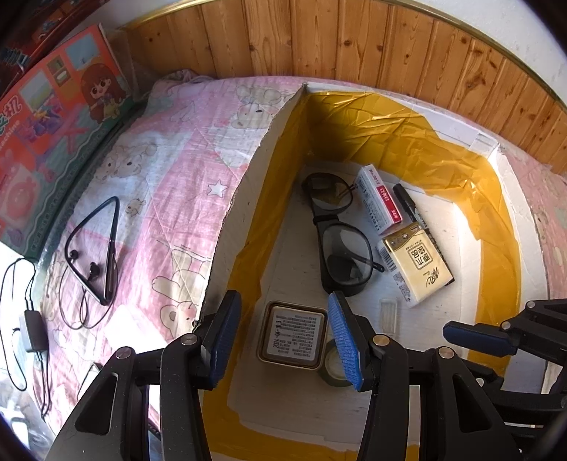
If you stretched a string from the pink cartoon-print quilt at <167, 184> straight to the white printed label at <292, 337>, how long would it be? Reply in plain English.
About 259 mm, straight-line.
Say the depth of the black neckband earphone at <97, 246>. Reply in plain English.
Estimated at 247 mm.
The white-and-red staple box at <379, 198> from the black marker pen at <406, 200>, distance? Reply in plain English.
Best guess: 59 mm.
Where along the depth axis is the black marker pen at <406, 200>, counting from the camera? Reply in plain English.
About 241 mm from the camera.
